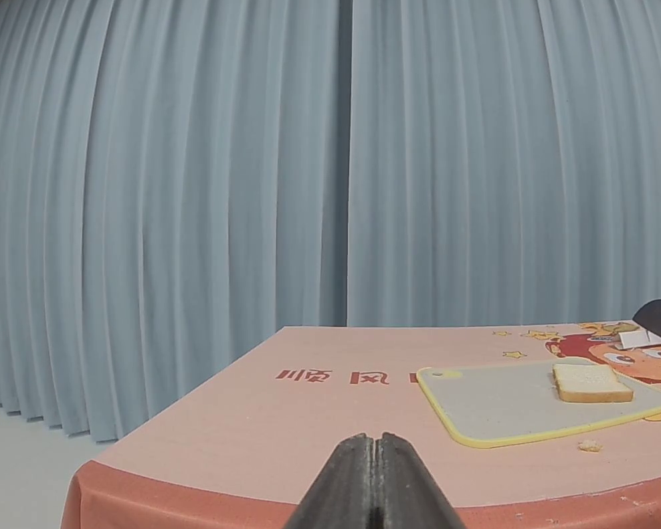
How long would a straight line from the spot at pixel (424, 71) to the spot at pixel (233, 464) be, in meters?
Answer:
1.393m
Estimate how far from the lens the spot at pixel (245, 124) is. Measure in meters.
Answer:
1.312m
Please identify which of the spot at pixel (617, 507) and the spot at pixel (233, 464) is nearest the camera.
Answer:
The spot at pixel (617, 507)
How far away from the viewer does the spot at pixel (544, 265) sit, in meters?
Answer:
1.125m
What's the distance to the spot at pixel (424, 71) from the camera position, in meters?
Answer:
1.205m
